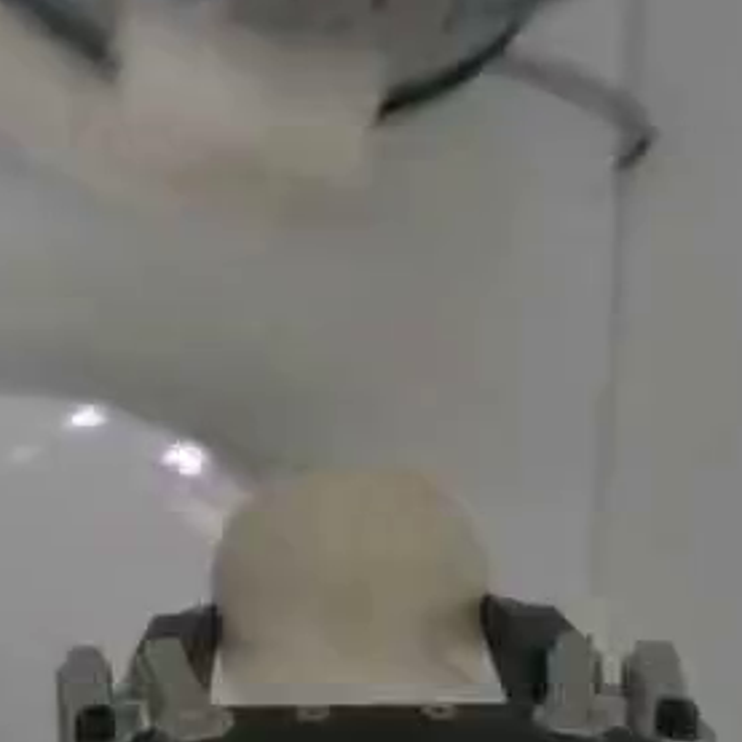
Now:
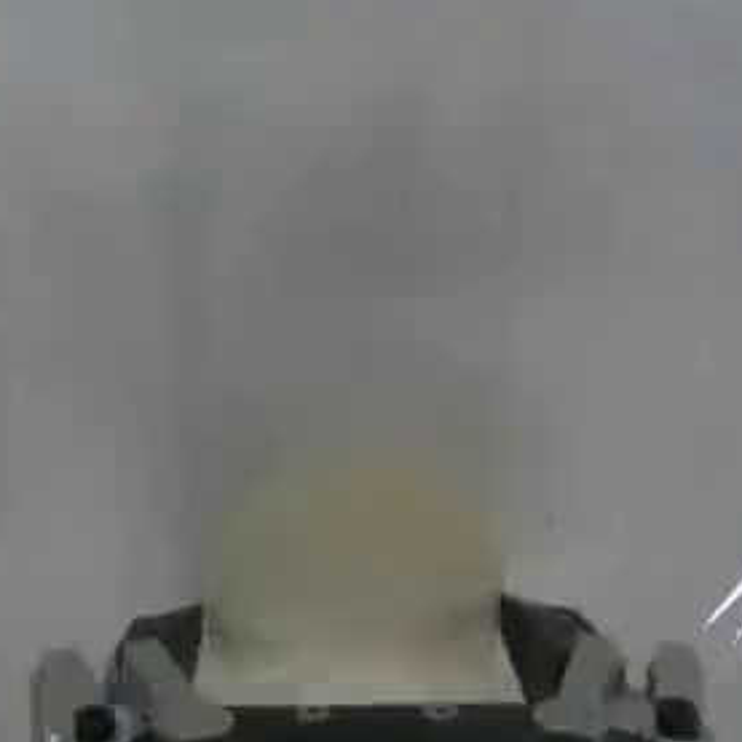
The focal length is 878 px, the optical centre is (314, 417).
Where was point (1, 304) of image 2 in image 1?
out of view
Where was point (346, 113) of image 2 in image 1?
[28, 656]
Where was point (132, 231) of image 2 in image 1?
out of view
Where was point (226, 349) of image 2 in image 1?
out of view
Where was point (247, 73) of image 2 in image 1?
out of view
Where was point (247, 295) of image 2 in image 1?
out of view
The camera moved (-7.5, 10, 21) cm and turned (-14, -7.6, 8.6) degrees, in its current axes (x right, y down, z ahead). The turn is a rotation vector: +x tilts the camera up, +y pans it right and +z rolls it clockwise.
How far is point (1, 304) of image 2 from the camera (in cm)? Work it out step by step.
Match in image 1: out of view, so can't triangulate
Depth ≈ 20.6 cm
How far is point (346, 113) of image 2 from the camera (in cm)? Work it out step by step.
Match in image 1: (28, 656)
Lens distortion: small
With the camera's turn undone = (28, 656) rotated by (14, 7.6, -8.6) degrees = (181, 461)
Parallax in y = 461 - 113 = 348 px
Pixels from centre = 461 - 417 = 44 px
Depth = (focal length × move down - pixels from centre × move ahead) / parallax = (878 × 10 - 44 × 21) / 348 = (8780 - 924) / 348 = 7856 / 348 = 22.6 cm
